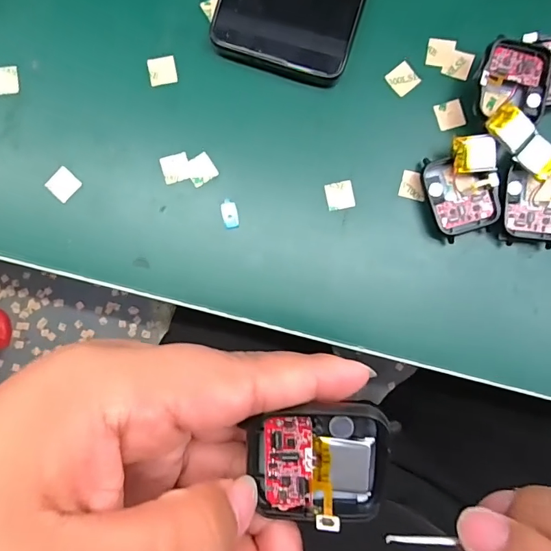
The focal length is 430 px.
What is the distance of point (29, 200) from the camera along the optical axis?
249 mm

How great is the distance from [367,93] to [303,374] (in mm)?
190

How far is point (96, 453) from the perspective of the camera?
0.100 metres

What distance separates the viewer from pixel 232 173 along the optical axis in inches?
9.90

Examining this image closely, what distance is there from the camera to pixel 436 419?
1.510ft

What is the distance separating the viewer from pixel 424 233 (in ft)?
0.840

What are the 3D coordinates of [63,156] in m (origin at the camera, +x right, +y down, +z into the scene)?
(-0.123, -0.069, 0.250)

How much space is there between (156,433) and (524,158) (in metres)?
0.235

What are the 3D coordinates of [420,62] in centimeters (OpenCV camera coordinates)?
(8.4, -12.3, 25.5)

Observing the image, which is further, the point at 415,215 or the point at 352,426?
the point at 415,215

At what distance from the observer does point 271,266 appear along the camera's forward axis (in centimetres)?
24.8

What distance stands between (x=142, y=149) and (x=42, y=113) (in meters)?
0.062

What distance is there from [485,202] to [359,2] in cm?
13.2

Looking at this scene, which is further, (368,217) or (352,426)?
(368,217)

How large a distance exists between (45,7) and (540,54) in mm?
280

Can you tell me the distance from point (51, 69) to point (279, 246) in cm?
16.8

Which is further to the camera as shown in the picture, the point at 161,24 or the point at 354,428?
the point at 161,24

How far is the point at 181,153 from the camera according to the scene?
0.252 metres

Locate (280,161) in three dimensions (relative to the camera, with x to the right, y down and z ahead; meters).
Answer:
(0.003, -0.065, 0.251)

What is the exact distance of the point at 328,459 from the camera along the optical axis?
134mm

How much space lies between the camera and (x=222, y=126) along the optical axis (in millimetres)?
252
